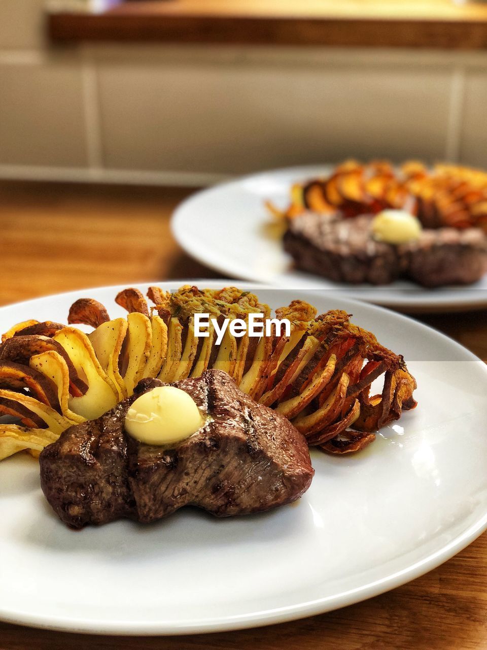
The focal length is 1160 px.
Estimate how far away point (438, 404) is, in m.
0.611
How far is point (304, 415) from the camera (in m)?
0.596
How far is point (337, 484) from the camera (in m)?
0.559
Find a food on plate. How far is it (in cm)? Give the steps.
Pixel: (183, 469)
Edges: (41, 477), (306, 446)
Span in the image = sqrt((306 - 41)^2 + (477 - 446)^2) = 267 px
True span: about 12.2 cm
Distance = focal length * true span / span in the image = 1160 * 12.2 / 267 = 53.0 cm
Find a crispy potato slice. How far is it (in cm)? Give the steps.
Pixel: (92, 373)
Edges: (70, 327), (102, 414)
Span in the image = sqrt((102 - 70)^2 + (414 - 327)^2) = 93 px
True span: about 4.7 cm
Distance = focal length * true span / span in the image = 1160 * 4.7 / 93 = 58.6 cm
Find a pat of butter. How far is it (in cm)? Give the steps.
Pixel: (163, 417)
Edges: (125, 422), (199, 411)
Span in the image = sqrt((199 - 125)^2 + (422 - 411)^2) = 75 px
True span: about 3.4 cm
Distance = focal length * true span / span in the image = 1160 * 3.4 / 75 = 52.6 cm
